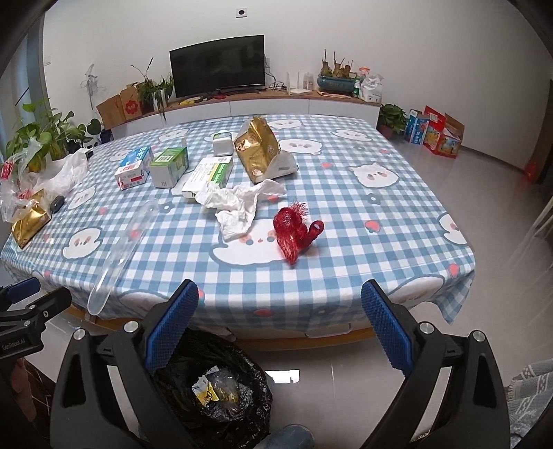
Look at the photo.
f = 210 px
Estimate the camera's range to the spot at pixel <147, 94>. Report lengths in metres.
1.168 metres

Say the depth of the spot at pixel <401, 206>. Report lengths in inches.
12.5 inches

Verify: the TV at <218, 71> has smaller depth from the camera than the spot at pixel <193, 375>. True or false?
false

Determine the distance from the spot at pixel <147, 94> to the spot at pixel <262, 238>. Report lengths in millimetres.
1703 millimetres

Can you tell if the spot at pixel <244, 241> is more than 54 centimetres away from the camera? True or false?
false

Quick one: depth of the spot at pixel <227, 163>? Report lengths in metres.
0.362 metres

